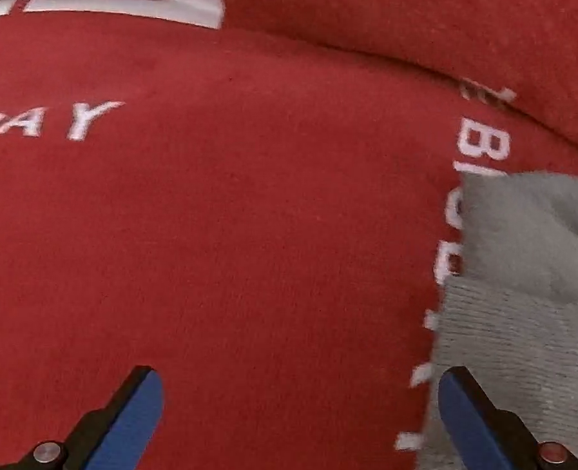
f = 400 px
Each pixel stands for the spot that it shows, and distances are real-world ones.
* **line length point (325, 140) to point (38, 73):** 0.20 m
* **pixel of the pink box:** not in view
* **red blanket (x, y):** (200, 240)
